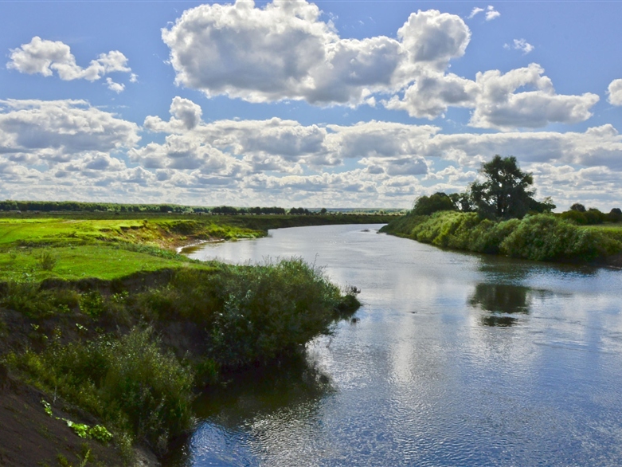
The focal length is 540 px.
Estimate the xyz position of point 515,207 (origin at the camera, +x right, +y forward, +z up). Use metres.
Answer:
(30.22, 79.49, 3.81)

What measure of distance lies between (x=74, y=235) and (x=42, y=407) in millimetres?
31399

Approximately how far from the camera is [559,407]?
14905 mm

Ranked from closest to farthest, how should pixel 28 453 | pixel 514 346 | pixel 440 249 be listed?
pixel 28 453 < pixel 514 346 < pixel 440 249

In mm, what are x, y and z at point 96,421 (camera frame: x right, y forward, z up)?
(-4272, 10759, -3758)

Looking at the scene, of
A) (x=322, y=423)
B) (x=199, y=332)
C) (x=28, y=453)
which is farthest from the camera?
(x=199, y=332)

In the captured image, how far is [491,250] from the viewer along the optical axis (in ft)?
215

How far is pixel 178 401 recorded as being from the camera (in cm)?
1255

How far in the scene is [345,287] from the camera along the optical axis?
3378 centimetres

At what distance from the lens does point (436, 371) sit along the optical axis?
705 inches

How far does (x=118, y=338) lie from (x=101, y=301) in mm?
1439

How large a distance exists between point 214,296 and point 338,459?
8.33m

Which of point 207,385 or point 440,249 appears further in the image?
point 440,249

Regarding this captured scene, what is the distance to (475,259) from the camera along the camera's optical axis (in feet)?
190

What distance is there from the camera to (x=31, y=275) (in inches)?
605

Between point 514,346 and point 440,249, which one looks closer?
point 514,346

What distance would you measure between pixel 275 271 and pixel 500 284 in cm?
2472

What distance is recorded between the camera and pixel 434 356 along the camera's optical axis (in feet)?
64.6

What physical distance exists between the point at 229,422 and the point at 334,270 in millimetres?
31505

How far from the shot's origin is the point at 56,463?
853cm

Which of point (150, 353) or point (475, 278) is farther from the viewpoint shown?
point (475, 278)

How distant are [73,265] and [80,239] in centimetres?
1754

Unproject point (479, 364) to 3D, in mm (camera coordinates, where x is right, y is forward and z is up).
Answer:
(5842, 18720, -4556)
